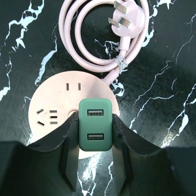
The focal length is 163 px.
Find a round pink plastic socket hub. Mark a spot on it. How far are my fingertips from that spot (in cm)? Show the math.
Where the fingertips would meet: pixel (96, 118), depth ~ 14.9 cm
Round pink plastic socket hub: pixel (52, 96), depth ~ 16.6 cm
Ahead = object depth - fingertip depth = 16.6 - 14.9 = 1.7 cm
Right of the fingertips ~ -4.5 cm
Down from the fingertips ~ -2.0 cm
Straight-line distance = sqrt(ahead**2 + right**2 + down**2) = sqrt(1.7**2 + (-4.5)**2 + (-2.0)**2) = 5.2 cm
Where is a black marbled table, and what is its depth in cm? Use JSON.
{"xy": [7, 59], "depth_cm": 19.4}
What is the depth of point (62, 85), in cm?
16.5
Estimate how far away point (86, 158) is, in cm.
21.5
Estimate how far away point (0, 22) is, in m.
0.188
